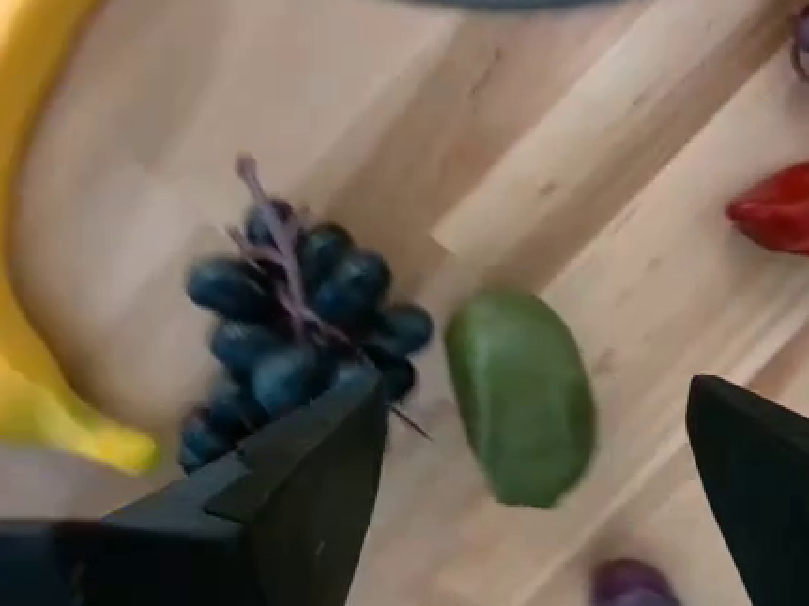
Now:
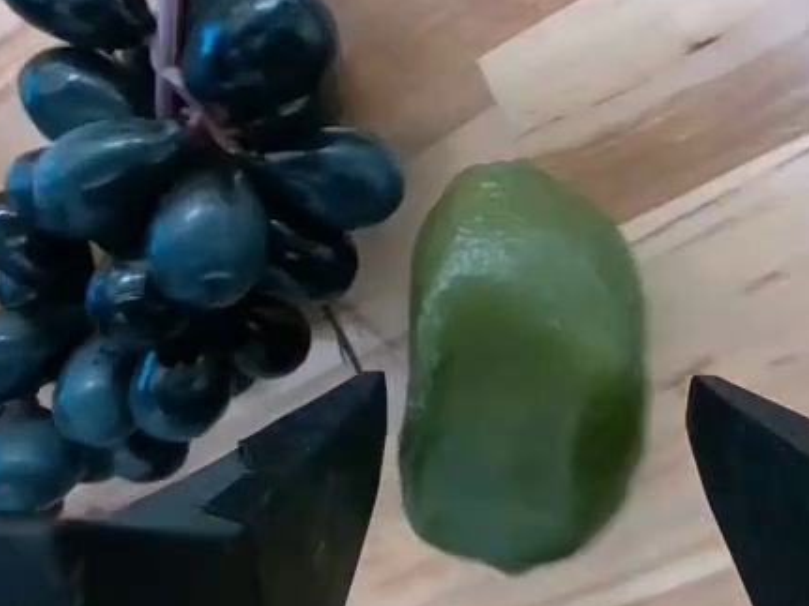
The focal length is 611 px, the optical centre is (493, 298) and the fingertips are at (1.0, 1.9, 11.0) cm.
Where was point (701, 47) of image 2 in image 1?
[548, 192]
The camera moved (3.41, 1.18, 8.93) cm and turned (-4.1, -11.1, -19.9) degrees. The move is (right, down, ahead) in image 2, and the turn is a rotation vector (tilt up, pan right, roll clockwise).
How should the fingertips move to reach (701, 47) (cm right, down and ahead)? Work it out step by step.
In image 1: (548, 192)
Lens distortion: small
With the camera's turn undone = (548, 192) rotated by (4.1, 11.1, 19.9) degrees = (714, 189)
Disparity in y = 189 - 47 = 142 px
Pixels from centre = 189 - 298 = -109 px
Depth = (focal length × move down - pixels from centre × move ahead) / disparity = (611 × 1.18 - (-109) × 8.93) / 142 = (720.98 - (-973.37)) / 142 = 1694.35 / 142 = 11.9 cm
Right of the camera = (x - centre x) × depth / focal length = (701 - 493) × 11.9 / 611 = 4.1 cm
Down from the camera = (y - centre y) × depth / focal length = (47 - 298) × 11.9 / 611 = -4.9 cm
From the fingertips = (right, down, depth) - fingertips = (4.1, -4.9, 11.9) - (1.0, 1.9, 11.0) = (3.1, -6.8, 0.9) cm
Would closing now pinch that exact spot? no
